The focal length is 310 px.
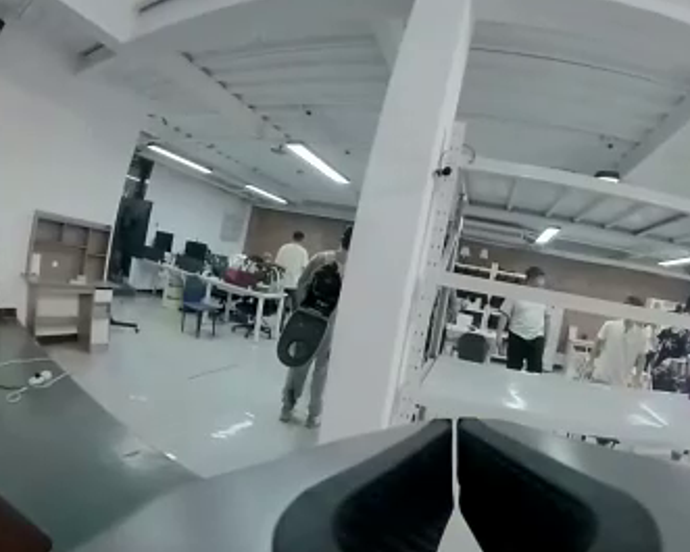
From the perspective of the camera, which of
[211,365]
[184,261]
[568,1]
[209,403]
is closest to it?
[568,1]

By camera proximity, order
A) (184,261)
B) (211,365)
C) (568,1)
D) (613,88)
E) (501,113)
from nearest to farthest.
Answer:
1. (568,1)
2. (613,88)
3. (501,113)
4. (211,365)
5. (184,261)

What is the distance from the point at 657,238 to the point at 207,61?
3592 millimetres

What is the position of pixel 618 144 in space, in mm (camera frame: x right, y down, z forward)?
(2193, -1144, 1835)

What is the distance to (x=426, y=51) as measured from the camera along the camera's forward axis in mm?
964

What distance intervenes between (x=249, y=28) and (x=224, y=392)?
9.645 feet

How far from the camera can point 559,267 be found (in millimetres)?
3685

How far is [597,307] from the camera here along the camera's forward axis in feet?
2.554

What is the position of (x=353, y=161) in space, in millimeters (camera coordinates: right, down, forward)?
(63, -1492, 4044)

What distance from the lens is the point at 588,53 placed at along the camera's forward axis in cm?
117.6

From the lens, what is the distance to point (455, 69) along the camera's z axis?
0.988 metres

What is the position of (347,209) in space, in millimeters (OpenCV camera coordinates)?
(10, -955, 4556)

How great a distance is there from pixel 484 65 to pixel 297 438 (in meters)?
3.051

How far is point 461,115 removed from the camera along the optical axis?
7.756 ft

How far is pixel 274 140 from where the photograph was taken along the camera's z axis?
3.882 meters

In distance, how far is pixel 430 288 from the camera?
3.345 ft

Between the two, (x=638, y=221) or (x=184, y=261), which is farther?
(x=184, y=261)

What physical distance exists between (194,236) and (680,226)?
5.912 metres

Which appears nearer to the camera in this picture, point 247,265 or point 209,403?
point 209,403

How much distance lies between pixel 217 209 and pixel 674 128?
236.03 inches

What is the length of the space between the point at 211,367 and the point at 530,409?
349.4cm

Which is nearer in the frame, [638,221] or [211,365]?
[638,221]

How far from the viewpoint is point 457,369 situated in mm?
1325
